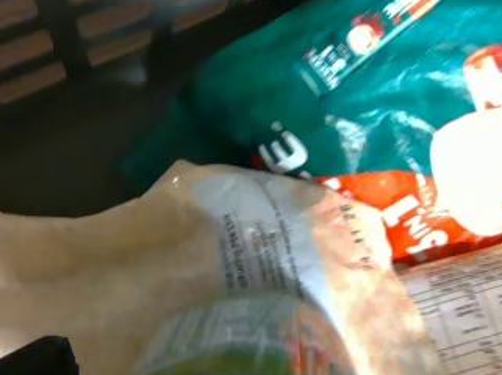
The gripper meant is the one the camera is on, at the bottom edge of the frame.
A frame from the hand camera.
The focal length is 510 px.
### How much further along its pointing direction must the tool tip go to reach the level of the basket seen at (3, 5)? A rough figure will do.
3 in or so.

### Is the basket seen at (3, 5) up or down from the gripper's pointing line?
The gripper should go up.

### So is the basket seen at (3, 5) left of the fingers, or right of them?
Confirmed: left.

